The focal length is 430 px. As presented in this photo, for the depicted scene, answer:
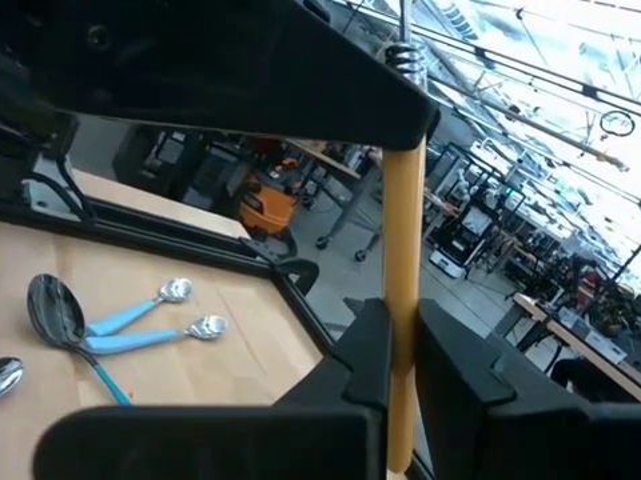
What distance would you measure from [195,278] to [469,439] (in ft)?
1.722

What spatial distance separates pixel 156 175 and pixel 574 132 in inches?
158.73

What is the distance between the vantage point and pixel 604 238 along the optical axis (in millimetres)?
4199

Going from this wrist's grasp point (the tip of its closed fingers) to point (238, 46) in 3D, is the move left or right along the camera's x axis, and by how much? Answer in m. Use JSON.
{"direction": "left", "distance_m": 0.037}

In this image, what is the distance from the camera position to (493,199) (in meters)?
4.703

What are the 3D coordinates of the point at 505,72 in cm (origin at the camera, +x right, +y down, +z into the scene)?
(203.7, -184.3, 459.8)

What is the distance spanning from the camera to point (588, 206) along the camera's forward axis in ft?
14.091

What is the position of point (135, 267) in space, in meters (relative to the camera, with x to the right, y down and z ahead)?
(-0.206, 0.031, 0.504)

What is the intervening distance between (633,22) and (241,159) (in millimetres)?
3667

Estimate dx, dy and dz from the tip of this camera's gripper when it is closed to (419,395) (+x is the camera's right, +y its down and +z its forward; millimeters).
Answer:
(1, 14, -18)

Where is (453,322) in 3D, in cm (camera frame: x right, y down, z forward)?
(2.8, 1.7, 8.8)

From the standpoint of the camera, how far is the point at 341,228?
3970 mm

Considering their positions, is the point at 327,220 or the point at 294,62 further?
the point at 327,220

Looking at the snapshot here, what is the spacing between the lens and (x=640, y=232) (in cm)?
403.0

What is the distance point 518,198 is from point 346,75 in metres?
5.029

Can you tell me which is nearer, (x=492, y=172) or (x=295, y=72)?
(x=295, y=72)

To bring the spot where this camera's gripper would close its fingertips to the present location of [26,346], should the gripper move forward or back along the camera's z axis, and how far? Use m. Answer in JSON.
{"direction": "forward", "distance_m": 0.233}

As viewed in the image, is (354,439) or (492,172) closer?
(354,439)

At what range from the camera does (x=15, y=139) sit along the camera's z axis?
43.1 centimetres

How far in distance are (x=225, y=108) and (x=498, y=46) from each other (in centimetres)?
534.1

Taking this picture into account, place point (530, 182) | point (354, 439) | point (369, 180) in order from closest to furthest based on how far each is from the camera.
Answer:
point (354, 439), point (369, 180), point (530, 182)

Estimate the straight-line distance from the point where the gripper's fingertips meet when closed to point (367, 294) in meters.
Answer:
3.423

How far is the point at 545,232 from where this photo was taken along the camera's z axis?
443.3cm

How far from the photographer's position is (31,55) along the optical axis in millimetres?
93

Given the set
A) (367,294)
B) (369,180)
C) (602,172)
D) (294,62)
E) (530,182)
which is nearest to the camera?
(294,62)

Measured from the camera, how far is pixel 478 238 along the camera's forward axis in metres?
4.678

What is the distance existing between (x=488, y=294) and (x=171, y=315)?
4.405 m
